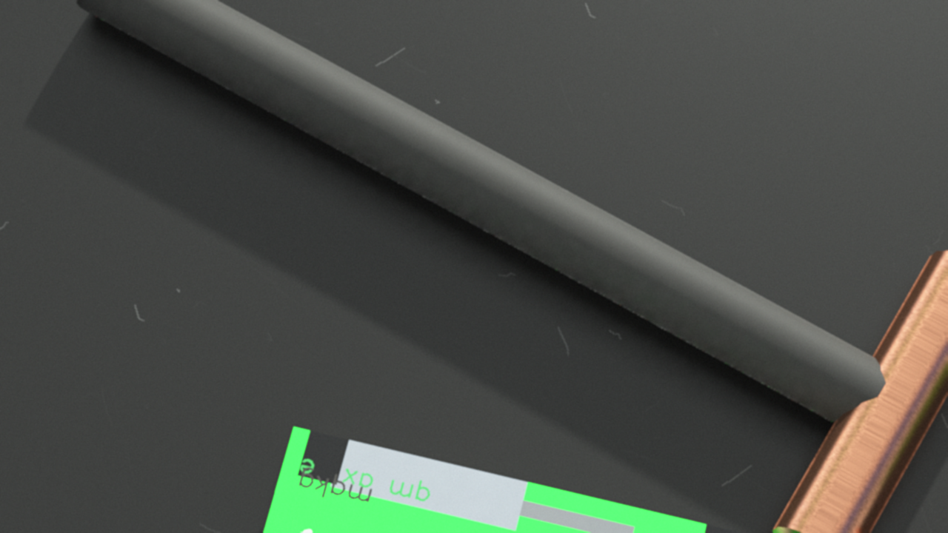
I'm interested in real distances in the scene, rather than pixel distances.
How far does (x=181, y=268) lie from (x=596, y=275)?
14.0cm

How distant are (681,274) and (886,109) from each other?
107 mm

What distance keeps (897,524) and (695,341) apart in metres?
0.088

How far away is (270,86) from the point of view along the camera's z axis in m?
0.859

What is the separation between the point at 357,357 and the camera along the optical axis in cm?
84.5

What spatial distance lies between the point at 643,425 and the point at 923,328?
0.314 ft

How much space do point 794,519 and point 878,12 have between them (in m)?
0.198

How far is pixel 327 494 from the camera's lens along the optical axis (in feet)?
2.661

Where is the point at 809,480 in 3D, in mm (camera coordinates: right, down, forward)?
(106, 68, 808)

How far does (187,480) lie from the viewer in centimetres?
82.9

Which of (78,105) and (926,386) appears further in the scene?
(78,105)

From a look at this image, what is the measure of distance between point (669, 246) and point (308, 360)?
0.125 m

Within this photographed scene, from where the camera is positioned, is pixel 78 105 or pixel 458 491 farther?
pixel 78 105

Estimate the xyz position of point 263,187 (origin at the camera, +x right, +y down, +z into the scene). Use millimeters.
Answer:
(-72, -27, 869)

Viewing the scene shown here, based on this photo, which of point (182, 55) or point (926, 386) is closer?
point (926, 386)

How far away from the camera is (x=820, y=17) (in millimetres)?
895

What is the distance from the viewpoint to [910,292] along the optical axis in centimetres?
84.0

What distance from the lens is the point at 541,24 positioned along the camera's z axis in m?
0.894

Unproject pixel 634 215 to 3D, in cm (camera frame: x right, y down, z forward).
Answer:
(5.4, -1.7, 86.6)

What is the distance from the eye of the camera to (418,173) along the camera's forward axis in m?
0.848

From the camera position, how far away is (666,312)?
0.831 metres
